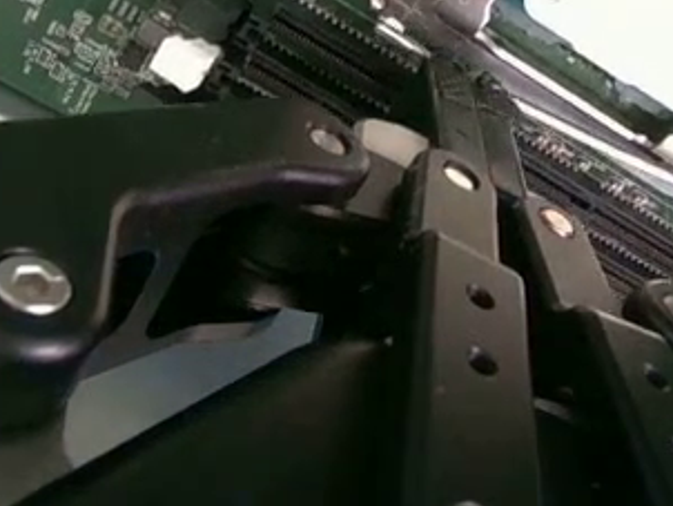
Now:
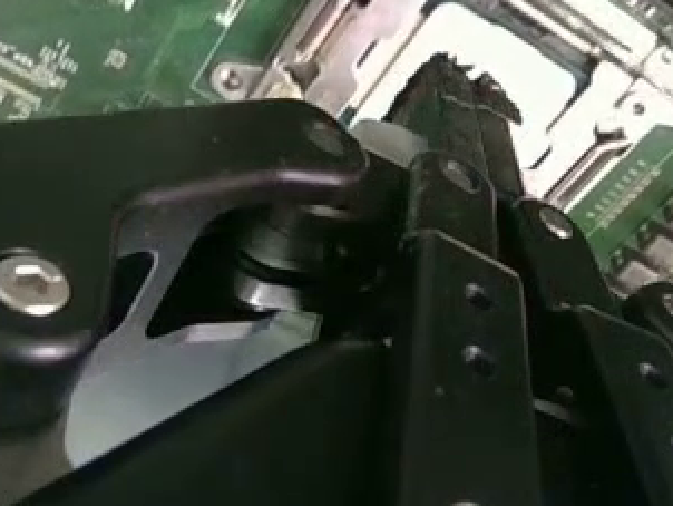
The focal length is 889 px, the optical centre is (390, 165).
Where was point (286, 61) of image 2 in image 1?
out of view
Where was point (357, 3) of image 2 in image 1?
out of view
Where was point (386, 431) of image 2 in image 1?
on the gripper
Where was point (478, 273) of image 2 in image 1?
on the gripper
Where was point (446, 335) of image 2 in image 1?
on the gripper
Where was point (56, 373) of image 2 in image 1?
on the gripper
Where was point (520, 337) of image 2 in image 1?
on the gripper
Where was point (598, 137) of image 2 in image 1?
out of view
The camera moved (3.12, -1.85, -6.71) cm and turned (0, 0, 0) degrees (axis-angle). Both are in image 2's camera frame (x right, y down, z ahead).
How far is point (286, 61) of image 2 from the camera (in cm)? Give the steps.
Match in image 1: out of view, so can't triangulate
Estimated depth ~ 20.3 cm
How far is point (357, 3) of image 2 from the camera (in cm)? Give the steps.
Match in image 1: out of view, so can't triangulate
Estimated depth ~ 19.5 cm
